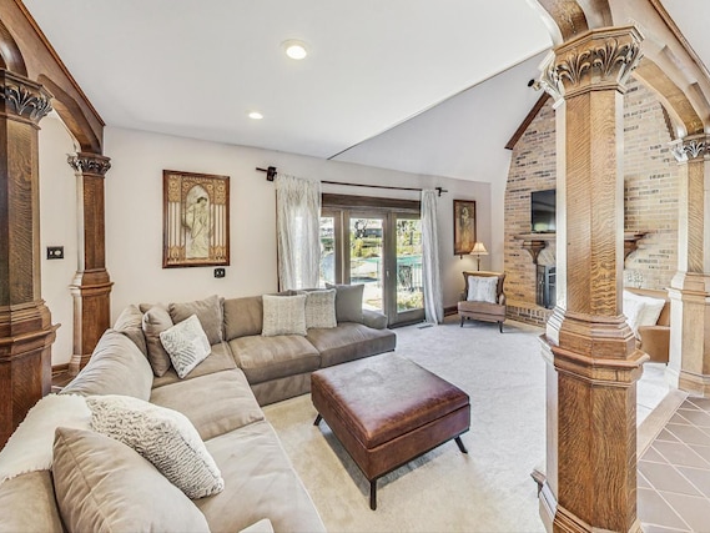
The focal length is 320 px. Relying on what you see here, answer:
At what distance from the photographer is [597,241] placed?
4.42 feet

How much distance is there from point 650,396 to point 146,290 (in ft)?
16.3

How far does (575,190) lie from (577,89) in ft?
1.36

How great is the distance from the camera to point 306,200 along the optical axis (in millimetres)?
4241

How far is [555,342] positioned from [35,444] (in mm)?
1942

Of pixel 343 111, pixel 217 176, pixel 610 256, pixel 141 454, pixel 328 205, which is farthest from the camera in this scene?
pixel 328 205

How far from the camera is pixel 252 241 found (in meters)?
4.00

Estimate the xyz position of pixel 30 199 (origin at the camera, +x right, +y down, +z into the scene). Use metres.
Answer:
(-1.67, -0.35, 1.59)

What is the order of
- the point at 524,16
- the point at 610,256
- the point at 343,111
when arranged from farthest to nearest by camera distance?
the point at 343,111 > the point at 524,16 > the point at 610,256

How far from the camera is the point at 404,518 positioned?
5.47 feet

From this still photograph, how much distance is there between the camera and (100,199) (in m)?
3.08

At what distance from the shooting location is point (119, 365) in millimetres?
1745

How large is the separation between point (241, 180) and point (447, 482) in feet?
11.9

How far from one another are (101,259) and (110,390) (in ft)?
7.33

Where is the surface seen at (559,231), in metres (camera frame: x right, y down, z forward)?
(0.94, -0.16, 1.51)

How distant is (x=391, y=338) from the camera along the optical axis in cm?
360

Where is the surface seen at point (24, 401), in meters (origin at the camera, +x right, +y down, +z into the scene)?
(-1.67, 0.68, 1.56)

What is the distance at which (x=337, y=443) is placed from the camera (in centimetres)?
227

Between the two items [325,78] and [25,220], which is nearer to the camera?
[25,220]

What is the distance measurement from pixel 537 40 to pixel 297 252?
3.17 meters

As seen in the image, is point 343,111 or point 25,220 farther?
point 343,111

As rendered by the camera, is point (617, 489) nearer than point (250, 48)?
Yes

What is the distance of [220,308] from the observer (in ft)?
10.5
